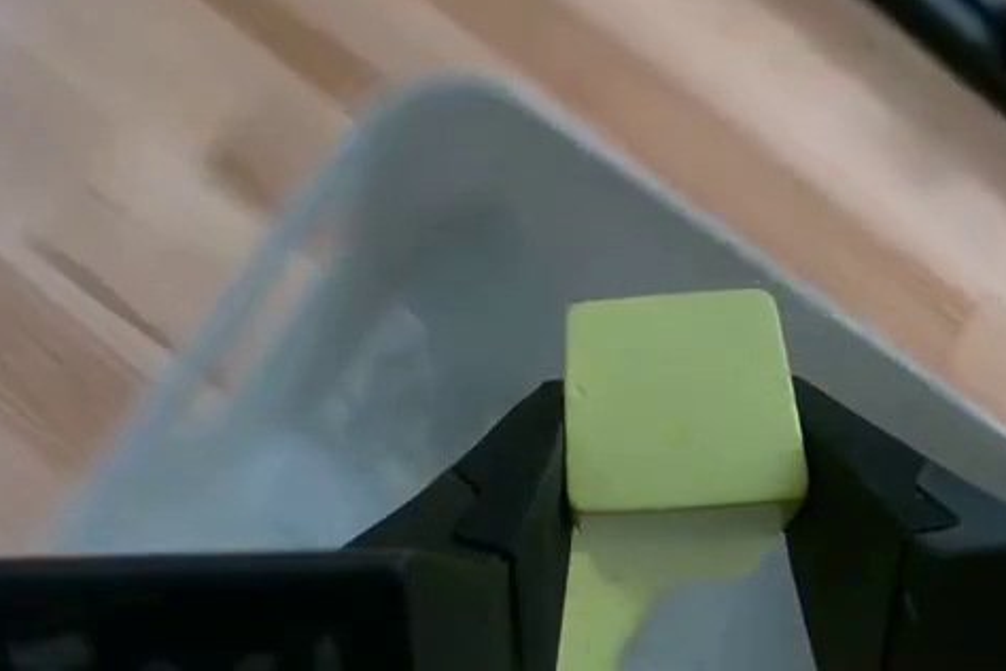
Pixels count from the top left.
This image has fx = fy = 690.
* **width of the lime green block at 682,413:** 29 millimeters.
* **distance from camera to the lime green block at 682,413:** 90 millimeters.
